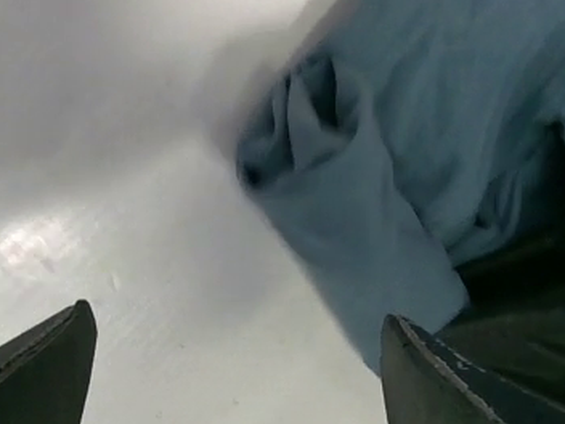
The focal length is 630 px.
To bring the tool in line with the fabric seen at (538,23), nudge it right.
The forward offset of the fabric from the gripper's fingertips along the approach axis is 142 mm.
